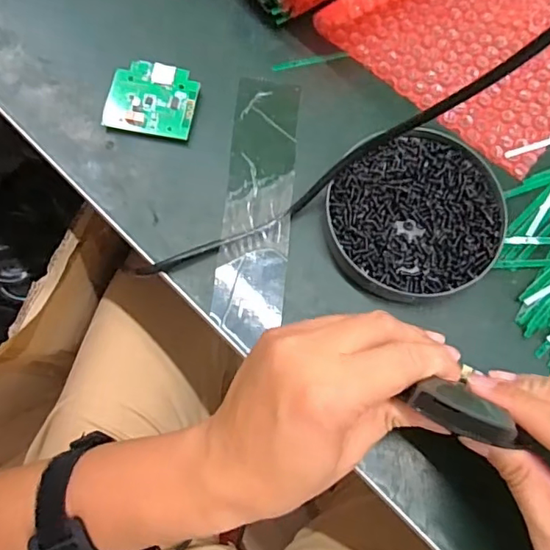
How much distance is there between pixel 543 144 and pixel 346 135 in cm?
14.0

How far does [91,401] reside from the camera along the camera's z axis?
0.47 meters

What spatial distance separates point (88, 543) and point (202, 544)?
0.733 feet

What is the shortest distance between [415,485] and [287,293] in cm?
13.8

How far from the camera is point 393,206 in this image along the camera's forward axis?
0.35 metres

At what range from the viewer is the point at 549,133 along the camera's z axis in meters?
0.38

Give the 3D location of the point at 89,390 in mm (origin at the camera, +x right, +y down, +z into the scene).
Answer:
(-166, 103, 480)

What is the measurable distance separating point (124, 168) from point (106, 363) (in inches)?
7.61

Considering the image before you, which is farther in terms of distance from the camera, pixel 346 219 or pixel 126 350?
pixel 126 350

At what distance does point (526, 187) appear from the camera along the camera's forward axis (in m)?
0.37

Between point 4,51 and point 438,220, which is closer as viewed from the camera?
point 438,220

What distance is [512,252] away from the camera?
362 millimetres

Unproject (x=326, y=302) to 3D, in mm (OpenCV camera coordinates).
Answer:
(33, 18, 345)

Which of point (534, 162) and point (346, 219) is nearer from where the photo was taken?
point (346, 219)

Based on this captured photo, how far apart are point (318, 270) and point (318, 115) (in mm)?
116

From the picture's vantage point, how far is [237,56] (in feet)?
1.30

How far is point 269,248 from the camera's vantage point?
1.149 ft

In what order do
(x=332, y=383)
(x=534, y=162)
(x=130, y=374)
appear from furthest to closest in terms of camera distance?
1. (x=130, y=374)
2. (x=534, y=162)
3. (x=332, y=383)

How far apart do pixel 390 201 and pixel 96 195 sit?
0.19m

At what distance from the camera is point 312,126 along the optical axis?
0.38 metres

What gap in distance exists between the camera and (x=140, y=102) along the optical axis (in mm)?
371

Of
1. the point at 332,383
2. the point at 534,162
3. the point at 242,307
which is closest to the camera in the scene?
the point at 332,383

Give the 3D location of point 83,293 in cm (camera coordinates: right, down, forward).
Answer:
(-19.0, 1.8, 53.3)
